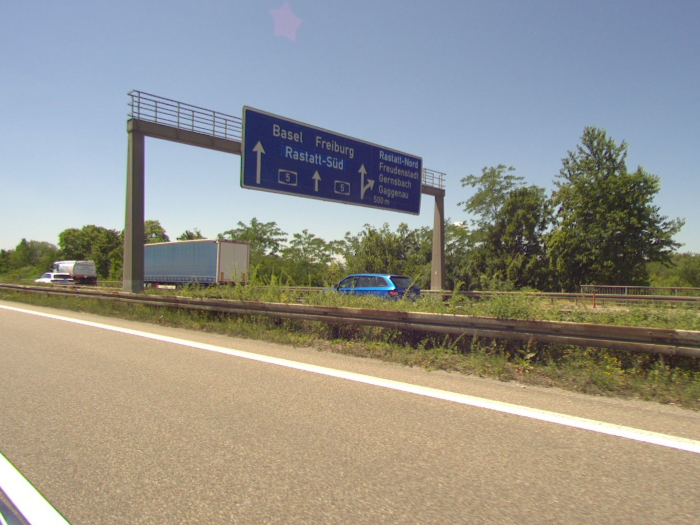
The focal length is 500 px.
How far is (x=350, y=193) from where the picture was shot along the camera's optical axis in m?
26.5

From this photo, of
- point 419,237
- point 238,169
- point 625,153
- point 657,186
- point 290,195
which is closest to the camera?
point 238,169

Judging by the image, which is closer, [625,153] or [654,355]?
[654,355]

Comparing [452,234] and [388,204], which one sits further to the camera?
[452,234]

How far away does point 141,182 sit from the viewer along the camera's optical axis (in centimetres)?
1937

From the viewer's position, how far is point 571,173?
2901 centimetres

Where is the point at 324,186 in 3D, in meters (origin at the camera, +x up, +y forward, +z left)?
(3.73, 25.32, 1.26)

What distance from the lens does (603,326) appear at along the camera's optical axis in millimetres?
6160

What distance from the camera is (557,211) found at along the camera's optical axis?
31.1 m

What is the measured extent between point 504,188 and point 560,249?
6.78 metres

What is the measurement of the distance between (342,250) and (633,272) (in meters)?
22.8

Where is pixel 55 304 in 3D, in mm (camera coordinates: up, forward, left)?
(-1627, 20867, 11668)

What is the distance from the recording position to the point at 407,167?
2976cm

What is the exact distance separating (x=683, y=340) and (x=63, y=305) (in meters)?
20.9

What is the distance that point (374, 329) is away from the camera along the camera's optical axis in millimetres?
9856

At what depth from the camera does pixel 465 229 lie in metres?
35.5

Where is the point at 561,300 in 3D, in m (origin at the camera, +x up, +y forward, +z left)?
(-2.12, 27.69, -12.16)

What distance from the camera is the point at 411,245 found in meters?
40.8

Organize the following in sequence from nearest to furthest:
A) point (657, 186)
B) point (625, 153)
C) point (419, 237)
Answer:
1. point (657, 186)
2. point (625, 153)
3. point (419, 237)

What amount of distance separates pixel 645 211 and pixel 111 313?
2499cm

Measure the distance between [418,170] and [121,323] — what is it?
20516mm

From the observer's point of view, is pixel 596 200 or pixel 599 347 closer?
pixel 599 347

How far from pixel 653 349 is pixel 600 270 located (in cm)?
2546
